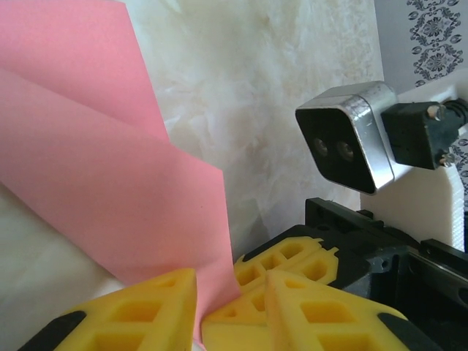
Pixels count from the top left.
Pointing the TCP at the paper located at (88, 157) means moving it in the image up.
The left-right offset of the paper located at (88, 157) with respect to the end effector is 4.3 centimetres left.
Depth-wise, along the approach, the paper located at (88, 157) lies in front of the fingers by 1.1 centimetres.
